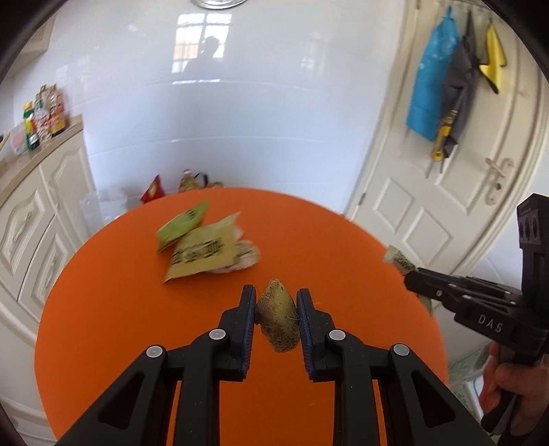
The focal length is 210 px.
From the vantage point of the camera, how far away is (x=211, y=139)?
2.859 ft

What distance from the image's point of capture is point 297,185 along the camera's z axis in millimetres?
1130

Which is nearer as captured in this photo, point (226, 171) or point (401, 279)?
point (401, 279)

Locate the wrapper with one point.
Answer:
(398, 259)

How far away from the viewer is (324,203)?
4.120 ft

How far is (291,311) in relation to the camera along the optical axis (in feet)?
0.345

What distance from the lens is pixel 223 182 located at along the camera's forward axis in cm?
103.3

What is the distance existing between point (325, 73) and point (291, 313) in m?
0.994

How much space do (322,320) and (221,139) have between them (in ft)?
3.106

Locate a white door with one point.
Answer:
(446, 172)

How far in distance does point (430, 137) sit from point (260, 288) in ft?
3.005

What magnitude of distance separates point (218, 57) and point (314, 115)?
50.8cm

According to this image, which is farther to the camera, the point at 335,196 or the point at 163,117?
the point at 335,196

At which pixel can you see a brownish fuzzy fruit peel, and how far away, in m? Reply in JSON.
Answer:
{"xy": [277, 317], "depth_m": 0.101}

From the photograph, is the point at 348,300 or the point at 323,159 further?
the point at 323,159

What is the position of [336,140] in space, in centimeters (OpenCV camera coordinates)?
(32.8, -44.7, 98.0)

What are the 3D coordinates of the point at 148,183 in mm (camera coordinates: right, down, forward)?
(-633, -232, 938)

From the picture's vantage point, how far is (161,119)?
751 mm

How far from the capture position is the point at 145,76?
594 millimetres

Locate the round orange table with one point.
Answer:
(103,326)

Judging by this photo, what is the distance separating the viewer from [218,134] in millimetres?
863
